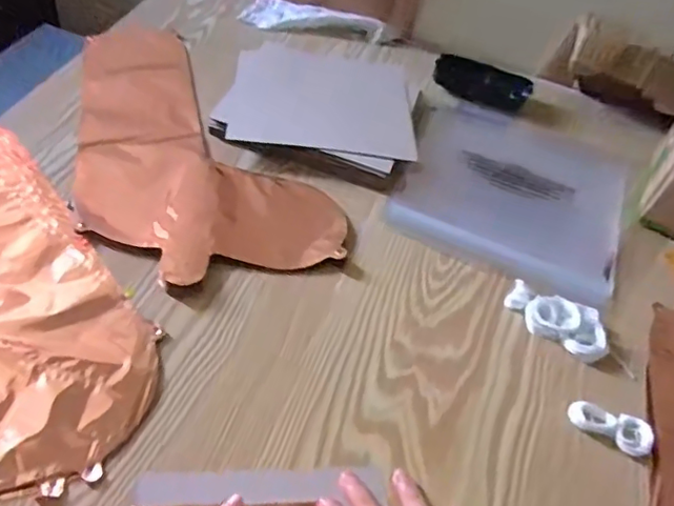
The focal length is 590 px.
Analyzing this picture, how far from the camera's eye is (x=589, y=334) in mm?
528

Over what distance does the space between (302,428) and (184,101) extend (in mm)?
415

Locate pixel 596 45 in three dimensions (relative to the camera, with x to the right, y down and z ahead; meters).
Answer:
(0.286, -0.238, 0.737)

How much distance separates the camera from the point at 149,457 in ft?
1.281

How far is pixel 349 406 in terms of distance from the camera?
45.4 cm

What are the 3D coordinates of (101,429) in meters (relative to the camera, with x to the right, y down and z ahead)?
(-0.163, 0.122, 0.391)

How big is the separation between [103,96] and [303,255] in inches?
12.61

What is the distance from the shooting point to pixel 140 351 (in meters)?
0.436

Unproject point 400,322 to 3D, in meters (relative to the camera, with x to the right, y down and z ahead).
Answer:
(0.048, 0.056, 0.512)

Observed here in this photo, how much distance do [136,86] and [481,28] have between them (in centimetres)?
46.0

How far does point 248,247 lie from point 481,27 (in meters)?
0.494

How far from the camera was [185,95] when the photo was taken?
2.217 ft

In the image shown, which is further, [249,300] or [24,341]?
[249,300]

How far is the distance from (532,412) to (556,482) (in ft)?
0.165

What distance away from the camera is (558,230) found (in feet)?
2.021

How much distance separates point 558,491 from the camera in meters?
0.449

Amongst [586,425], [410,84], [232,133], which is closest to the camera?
[586,425]

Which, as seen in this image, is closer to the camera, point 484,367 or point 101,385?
point 101,385

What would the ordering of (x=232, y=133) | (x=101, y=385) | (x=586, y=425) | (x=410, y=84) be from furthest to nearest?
(x=410, y=84)
(x=232, y=133)
(x=586, y=425)
(x=101, y=385)

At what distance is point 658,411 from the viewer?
50.7 centimetres

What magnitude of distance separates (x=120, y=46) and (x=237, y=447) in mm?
524

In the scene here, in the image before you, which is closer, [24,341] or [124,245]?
[24,341]

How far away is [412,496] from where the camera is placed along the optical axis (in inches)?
16.01
